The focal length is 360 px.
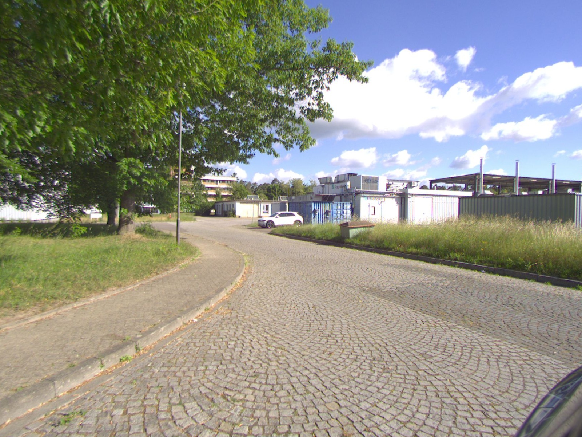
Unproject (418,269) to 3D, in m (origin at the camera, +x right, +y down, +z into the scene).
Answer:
(3.42, 1.32, 9.97)

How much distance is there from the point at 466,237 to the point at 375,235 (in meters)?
4.70

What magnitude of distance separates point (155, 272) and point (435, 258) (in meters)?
9.79

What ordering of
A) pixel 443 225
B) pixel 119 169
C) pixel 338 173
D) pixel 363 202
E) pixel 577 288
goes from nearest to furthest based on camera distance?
pixel 577 288 < pixel 119 169 < pixel 443 225 < pixel 363 202 < pixel 338 173

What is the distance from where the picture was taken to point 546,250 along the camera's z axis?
11.0m

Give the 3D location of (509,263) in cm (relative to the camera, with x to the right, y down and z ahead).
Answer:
(634, 126, 1100)

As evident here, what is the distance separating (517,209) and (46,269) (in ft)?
67.0

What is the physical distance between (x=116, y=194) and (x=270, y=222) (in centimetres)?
1858

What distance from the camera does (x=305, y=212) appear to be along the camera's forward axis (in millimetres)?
38724

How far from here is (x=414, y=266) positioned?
1079 centimetres

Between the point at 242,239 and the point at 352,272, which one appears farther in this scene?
the point at 242,239

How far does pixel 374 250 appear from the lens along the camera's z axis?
16.1 m

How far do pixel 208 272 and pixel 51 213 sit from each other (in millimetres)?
13573

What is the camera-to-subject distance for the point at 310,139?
17587 millimetres

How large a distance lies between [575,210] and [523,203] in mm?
2264

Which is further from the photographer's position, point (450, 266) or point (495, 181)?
point (495, 181)

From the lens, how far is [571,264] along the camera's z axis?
9.90 metres

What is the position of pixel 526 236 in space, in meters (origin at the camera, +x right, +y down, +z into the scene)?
(7.51, 0.54, 12.06)

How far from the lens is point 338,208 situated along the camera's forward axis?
38.4m

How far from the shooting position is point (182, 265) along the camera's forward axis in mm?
9066

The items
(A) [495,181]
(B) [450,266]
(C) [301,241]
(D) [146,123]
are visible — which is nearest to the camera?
(D) [146,123]

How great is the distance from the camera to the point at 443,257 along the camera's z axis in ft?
42.7

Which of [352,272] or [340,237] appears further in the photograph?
[340,237]
